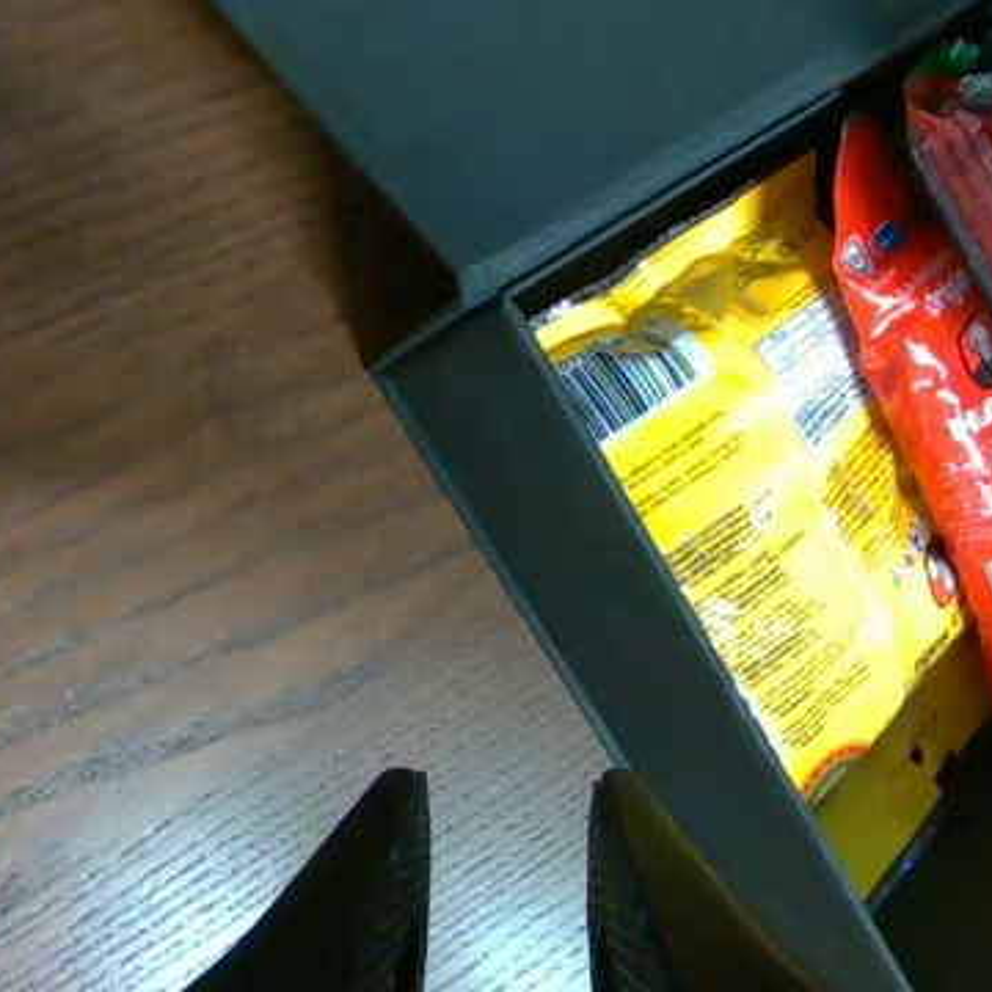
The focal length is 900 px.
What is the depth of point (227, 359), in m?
0.200
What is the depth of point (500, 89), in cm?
14.4
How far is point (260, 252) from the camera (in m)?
0.202
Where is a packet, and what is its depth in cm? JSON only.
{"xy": [701, 354], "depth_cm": 19.0}
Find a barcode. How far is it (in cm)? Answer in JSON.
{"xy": [621, 384], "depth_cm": 18.6}
